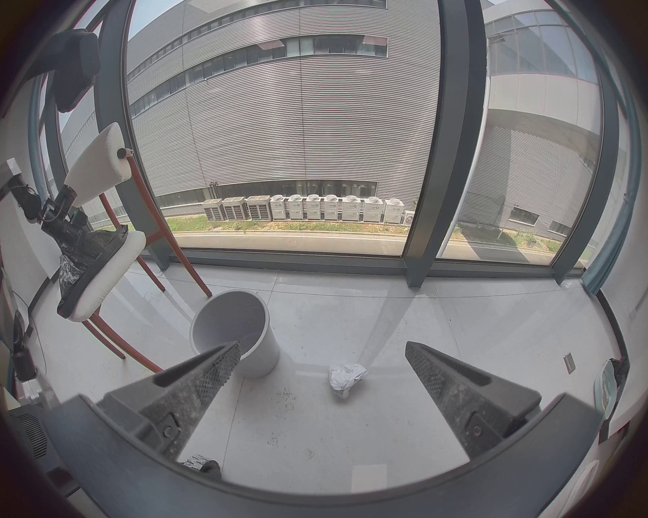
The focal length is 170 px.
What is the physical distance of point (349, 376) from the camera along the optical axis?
466mm

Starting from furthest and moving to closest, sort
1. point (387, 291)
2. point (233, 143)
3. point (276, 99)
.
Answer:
point (387, 291) > point (233, 143) > point (276, 99)

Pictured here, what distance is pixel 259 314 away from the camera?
20.51 inches

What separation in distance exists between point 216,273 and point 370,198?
87.2 centimetres

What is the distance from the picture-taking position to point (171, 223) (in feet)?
2.83

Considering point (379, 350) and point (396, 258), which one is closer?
point (379, 350)

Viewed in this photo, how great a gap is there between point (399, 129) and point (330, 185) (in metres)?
0.34

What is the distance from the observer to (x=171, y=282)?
2.689 feet

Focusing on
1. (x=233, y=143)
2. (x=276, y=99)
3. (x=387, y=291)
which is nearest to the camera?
(x=276, y=99)

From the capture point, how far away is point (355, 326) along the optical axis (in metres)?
0.65

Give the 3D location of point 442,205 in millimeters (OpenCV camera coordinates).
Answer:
(408, -186, 515)

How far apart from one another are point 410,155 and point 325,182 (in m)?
0.35

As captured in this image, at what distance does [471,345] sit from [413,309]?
0.30 m

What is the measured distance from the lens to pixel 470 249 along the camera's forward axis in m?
0.80

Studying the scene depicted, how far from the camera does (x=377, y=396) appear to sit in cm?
45.6

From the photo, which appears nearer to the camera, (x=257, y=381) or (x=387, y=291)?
(x=257, y=381)

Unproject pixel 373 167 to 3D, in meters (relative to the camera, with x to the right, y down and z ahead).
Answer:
(0.195, -0.355, 0.616)

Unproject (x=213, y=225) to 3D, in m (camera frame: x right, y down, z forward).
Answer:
(-0.595, -0.189, 0.851)

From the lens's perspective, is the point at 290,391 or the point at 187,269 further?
the point at 187,269

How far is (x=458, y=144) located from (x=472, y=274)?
738 millimetres

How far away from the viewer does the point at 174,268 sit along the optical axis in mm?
905

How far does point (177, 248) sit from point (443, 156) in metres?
1.02

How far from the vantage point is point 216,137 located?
22.14 inches
